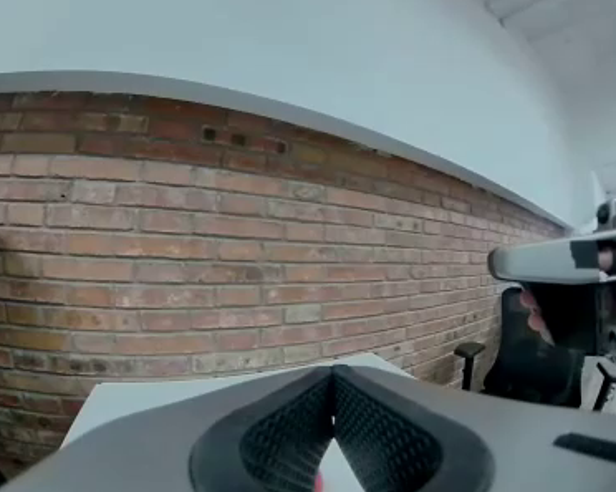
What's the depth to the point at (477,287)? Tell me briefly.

Along the camera's viewing axis, the point at (477,287) is 105.9 centimetres out.

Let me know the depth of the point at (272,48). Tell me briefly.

The point at (272,48) has a depth from the camera of 49.4 centimetres.

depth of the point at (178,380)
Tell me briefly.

In camera coordinates, the point at (178,380) has a depth of 54.2 centimetres.

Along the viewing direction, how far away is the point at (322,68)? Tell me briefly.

Along the camera's viewing axis, the point at (322,68) is 54.7 centimetres out.

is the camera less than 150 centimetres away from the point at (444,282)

yes

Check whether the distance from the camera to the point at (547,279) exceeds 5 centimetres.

yes

